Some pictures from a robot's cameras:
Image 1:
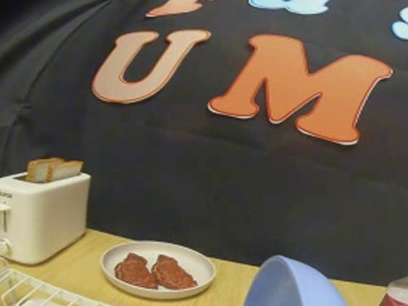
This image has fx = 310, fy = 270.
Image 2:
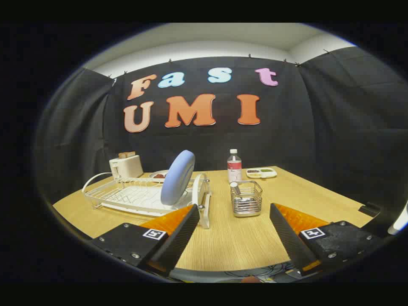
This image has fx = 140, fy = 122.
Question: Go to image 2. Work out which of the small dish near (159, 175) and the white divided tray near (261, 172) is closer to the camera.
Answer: the white divided tray

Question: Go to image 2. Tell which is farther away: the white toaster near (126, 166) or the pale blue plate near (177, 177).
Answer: The white toaster, I'd say.

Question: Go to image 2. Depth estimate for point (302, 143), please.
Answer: Roughly 811 mm from the viewpoint.

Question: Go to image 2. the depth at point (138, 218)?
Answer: It's 345 mm away.

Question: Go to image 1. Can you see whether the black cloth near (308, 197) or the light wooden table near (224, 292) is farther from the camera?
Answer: The black cloth.

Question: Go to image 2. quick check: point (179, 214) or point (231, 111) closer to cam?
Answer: Point (179, 214) is nearer the lens.

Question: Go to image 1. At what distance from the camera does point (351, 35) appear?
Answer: Depth: 651 mm.

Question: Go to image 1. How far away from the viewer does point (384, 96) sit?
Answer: Looks like 622 mm.

